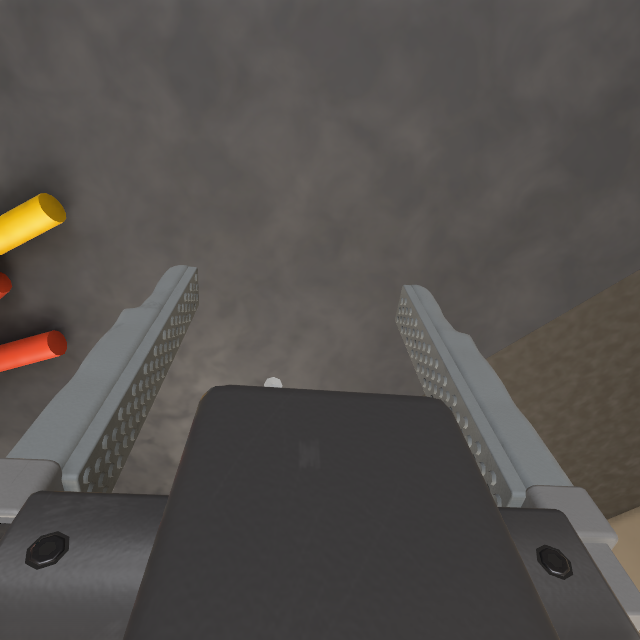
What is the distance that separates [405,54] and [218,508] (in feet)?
0.970

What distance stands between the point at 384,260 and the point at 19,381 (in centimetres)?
34.6

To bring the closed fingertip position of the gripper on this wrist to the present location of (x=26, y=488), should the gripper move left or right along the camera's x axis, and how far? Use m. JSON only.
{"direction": "left", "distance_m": 0.040}

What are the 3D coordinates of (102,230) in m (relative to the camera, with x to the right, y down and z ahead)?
(-0.163, -0.067, 0.309)

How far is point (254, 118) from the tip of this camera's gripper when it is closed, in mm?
167

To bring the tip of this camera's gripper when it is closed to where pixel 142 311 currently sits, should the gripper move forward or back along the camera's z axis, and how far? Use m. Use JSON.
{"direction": "back", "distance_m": 0.044}

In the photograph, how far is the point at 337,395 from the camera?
0.165 feet

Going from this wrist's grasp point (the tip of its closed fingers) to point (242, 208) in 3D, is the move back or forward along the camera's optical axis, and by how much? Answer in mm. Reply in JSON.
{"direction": "forward", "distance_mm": 137}

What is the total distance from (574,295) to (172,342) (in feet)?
1.145

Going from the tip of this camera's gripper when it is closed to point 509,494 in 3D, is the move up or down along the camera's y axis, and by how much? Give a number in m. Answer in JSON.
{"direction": "down", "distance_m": 0.045}

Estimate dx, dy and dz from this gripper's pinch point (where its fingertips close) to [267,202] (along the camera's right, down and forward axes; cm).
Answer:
(-3.1, -7.6, 13.5)

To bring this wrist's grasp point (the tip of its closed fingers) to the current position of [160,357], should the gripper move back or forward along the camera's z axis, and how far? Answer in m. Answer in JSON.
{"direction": "back", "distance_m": 0.049}

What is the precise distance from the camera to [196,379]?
15.18 inches

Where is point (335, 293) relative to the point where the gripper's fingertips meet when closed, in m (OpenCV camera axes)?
(0.021, -0.012, 0.176)

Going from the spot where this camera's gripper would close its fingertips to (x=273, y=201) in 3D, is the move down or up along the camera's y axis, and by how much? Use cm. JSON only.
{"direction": "up", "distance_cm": 7.7}

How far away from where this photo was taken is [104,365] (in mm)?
100

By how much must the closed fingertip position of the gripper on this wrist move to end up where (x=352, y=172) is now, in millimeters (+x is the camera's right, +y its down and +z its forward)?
(31, -95, 127)

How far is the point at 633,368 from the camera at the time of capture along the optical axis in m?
1.472

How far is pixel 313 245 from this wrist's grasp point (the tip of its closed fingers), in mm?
161

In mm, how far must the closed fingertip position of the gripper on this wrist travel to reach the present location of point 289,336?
199
